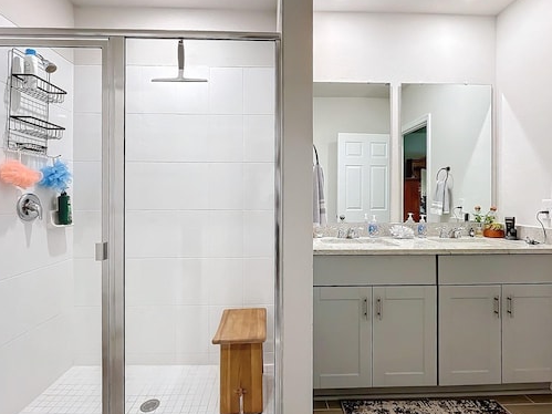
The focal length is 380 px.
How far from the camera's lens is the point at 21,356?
176 cm

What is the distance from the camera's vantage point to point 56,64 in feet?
5.61

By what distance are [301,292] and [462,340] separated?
1220 millimetres

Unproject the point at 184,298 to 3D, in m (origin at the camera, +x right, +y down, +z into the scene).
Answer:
(-0.43, 0.43, 1.82)

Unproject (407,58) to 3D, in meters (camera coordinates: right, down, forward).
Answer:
(0.98, -1.11, 2.80)

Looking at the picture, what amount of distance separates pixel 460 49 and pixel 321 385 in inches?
100

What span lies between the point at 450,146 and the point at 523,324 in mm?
1297

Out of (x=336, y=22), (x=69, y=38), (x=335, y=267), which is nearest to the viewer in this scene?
(x=69, y=38)

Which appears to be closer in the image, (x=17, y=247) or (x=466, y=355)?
(x=17, y=247)

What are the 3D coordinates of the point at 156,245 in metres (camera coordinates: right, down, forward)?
(-0.55, 0.18, 1.77)

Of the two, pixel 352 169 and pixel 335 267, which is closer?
pixel 335 267

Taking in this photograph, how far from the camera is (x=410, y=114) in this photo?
9.19ft

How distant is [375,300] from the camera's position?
7.28 feet

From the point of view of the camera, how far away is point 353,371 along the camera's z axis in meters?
2.21

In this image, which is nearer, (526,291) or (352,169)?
(526,291)

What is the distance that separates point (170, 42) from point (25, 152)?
32.9 inches

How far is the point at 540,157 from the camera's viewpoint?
245cm

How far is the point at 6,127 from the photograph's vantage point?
1740mm

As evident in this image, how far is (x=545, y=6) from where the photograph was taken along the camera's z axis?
7.75 ft

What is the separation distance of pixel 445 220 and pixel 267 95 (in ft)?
5.99

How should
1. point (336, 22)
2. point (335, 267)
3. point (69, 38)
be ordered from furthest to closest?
point (336, 22) → point (335, 267) → point (69, 38)

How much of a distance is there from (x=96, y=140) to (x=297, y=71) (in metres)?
0.94

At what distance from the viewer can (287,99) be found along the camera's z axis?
162 cm
